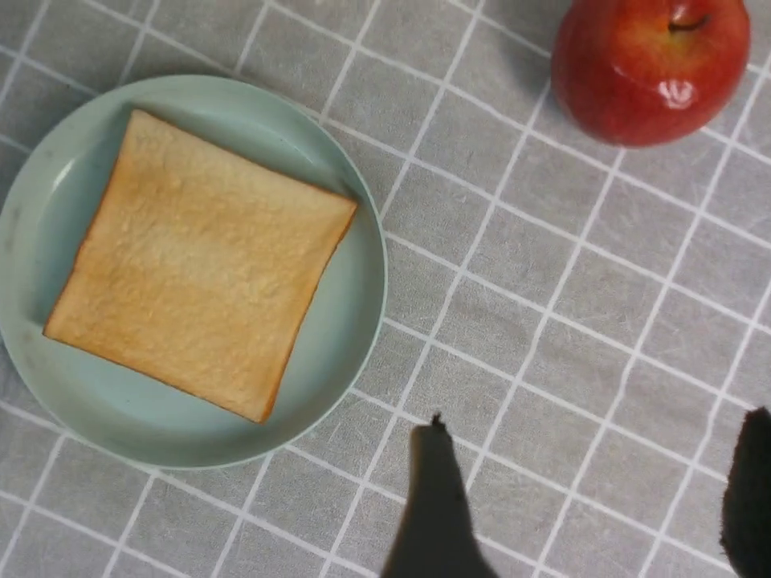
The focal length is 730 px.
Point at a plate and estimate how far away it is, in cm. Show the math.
Location: (134, 416)
Edges: (189, 76), (189, 467)
Apparent size = 467 - 76 = 391 px
Physical size ~ 18.9 cm
Depth = focal length * physical size / apparent size = 730 * 18.9 / 391 = 35.3 cm
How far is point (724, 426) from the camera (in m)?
0.368
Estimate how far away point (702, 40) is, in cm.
29.9
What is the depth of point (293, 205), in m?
0.340
